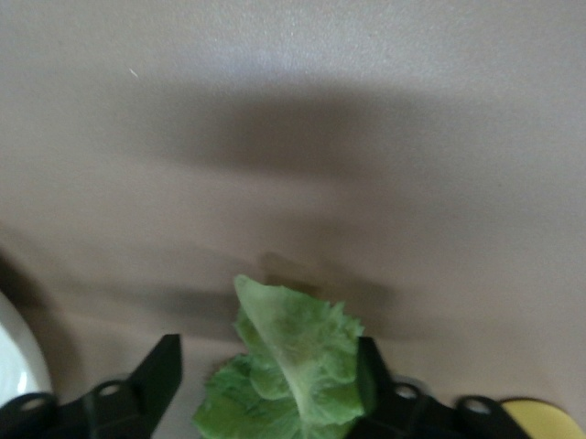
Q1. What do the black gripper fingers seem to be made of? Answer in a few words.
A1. Black plastic, it seems.

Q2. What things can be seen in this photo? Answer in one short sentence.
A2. A green lettuce leaf, two black gripper fingers, part of a white rounded object and part of a yellow rounded object are on or above a plain greyish-beige surface.

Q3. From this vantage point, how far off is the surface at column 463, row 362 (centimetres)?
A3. 18.5cm.

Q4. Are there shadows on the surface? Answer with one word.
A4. Yes

